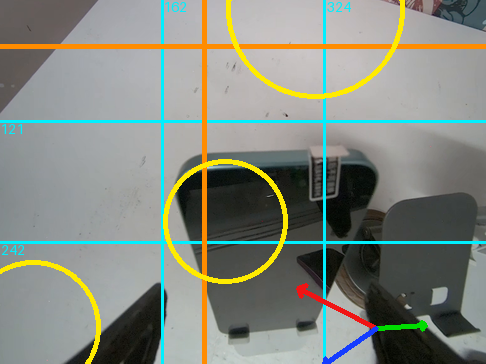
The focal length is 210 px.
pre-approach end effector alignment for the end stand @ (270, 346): right: 0.7 cm, down: 12.8 cm
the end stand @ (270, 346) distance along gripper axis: 4.2 cm
